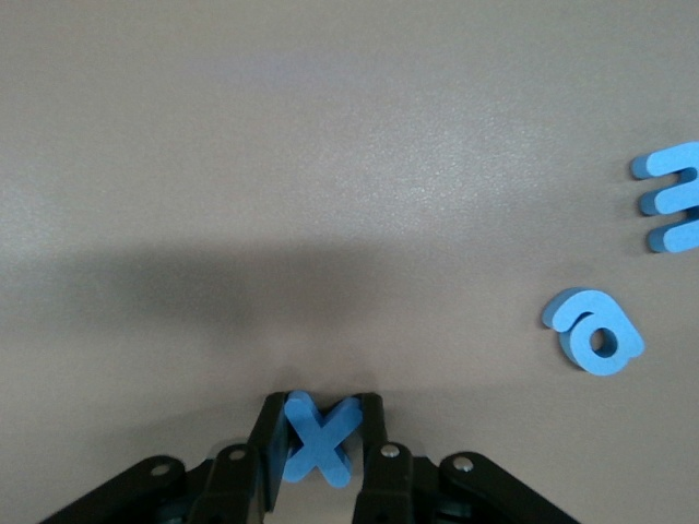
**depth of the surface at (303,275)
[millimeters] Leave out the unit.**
147

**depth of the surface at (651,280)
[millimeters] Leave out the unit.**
151

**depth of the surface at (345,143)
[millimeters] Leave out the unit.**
143

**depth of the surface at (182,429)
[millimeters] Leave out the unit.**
150

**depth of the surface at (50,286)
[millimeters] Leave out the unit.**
144

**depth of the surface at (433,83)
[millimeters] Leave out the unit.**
142

